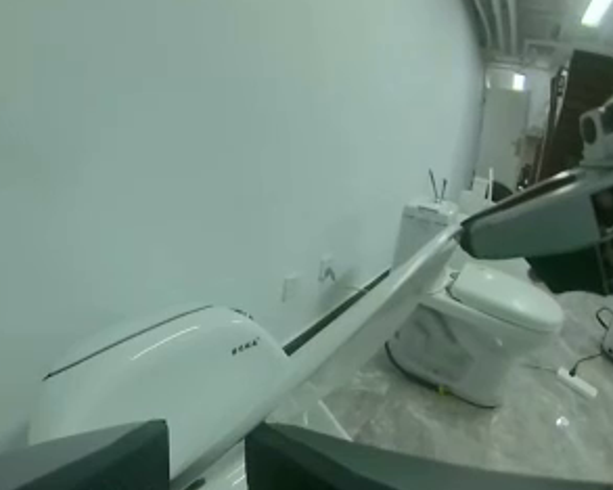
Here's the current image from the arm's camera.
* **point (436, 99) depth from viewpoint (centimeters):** 207
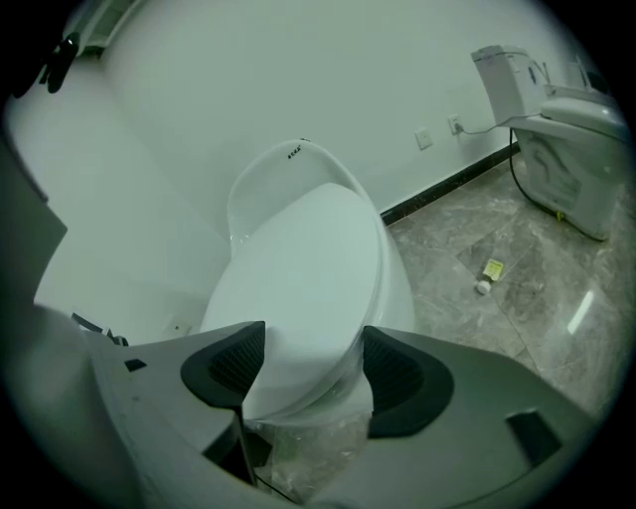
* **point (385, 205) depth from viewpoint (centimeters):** 73
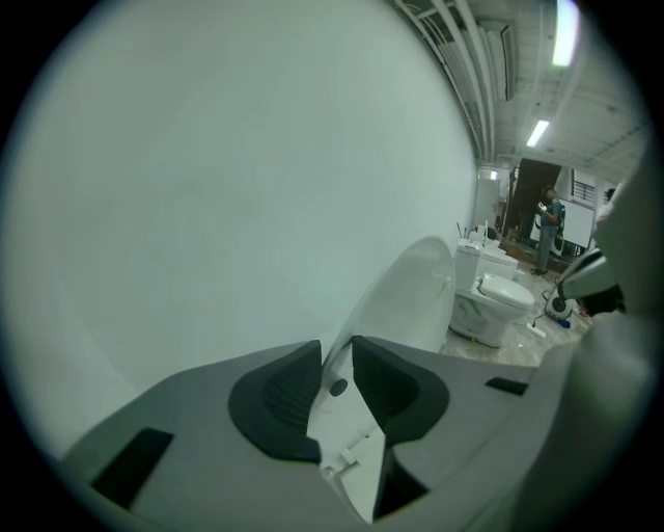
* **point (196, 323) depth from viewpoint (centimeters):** 29
